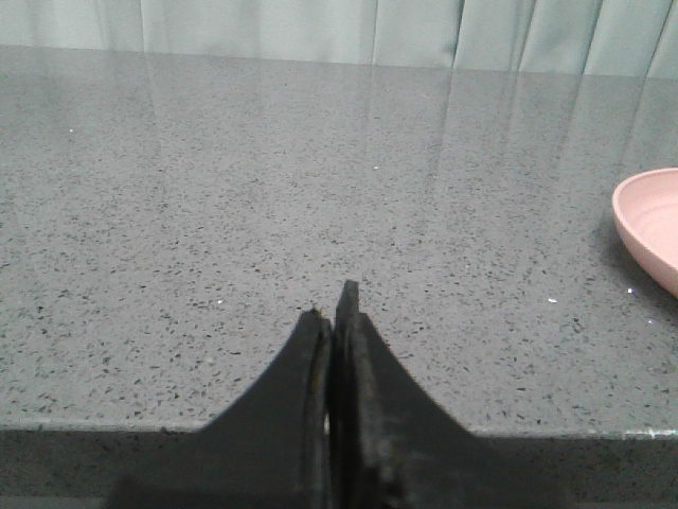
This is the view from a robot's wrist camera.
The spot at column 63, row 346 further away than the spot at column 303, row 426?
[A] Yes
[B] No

[A] Yes

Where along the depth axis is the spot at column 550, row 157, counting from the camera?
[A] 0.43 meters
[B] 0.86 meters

[A] 0.43 meters

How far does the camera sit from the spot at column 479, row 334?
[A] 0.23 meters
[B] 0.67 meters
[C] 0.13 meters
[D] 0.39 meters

[A] 0.23 meters

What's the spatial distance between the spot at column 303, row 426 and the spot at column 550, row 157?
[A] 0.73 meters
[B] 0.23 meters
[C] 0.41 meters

[C] 0.41 meters

